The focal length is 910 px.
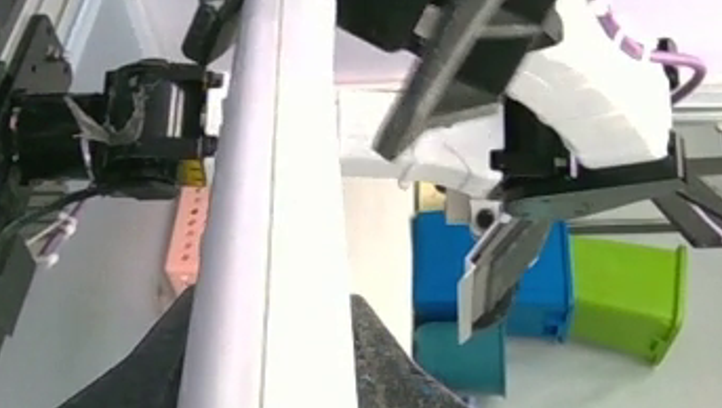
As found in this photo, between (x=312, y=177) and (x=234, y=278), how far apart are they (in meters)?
0.022

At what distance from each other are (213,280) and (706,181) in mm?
986

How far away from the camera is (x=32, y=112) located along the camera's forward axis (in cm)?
60.2

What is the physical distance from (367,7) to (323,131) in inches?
4.99

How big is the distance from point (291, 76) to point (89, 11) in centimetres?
68.5

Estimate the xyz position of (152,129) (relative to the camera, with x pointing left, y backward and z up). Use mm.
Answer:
(134, -574, 48)

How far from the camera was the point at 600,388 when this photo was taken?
297.2cm

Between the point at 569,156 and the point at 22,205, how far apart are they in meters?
0.369

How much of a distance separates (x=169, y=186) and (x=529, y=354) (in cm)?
258.9

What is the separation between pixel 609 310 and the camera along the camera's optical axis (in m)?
2.860

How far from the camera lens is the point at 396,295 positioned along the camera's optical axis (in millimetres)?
2876

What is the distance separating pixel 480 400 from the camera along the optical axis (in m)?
2.936

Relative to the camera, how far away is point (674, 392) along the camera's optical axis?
9.684 ft

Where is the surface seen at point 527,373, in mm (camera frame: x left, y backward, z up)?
(-530, -3008, -546)

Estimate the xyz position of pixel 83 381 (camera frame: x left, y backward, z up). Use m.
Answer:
(0.234, -0.751, -0.149)

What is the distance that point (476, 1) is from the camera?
193mm

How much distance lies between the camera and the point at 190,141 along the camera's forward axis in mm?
574

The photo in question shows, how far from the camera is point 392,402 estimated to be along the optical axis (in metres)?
0.092
